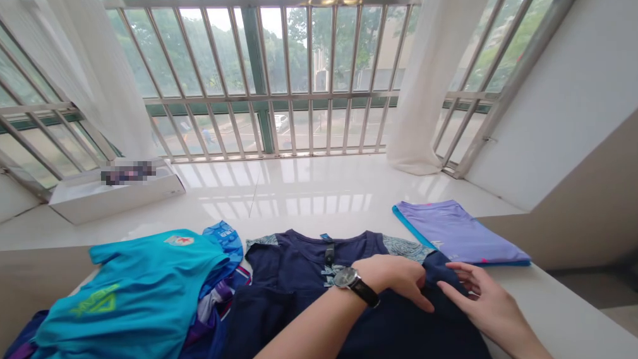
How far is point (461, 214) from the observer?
53.7 centimetres

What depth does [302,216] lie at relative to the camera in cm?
159.0

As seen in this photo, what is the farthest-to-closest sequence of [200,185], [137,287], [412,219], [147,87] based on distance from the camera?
[200,185], [147,87], [412,219], [137,287]

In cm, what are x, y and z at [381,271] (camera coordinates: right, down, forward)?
(8.6, 16.9, 28.6)

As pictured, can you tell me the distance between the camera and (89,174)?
0.843 metres

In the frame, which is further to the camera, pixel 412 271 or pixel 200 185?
pixel 200 185

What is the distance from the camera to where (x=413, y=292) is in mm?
303

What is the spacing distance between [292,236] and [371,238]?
19.0 centimetres

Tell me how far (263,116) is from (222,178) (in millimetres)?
619

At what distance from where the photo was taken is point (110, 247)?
37.9cm

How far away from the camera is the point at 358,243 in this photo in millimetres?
467

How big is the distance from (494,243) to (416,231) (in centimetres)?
14.0

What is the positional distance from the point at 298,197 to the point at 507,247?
1.155 meters

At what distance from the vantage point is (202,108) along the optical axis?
91.0 cm

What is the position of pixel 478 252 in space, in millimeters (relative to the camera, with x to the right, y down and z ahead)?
(313, 189, 418)

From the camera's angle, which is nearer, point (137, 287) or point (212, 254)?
point (137, 287)

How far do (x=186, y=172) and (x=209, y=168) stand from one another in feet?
0.488

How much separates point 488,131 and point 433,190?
0.446m

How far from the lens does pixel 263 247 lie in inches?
16.99

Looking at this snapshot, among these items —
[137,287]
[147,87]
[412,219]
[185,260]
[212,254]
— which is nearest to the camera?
[137,287]

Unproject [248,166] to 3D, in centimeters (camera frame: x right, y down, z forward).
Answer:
(-45.5, -10.7, 121.1)

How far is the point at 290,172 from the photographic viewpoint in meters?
1.257
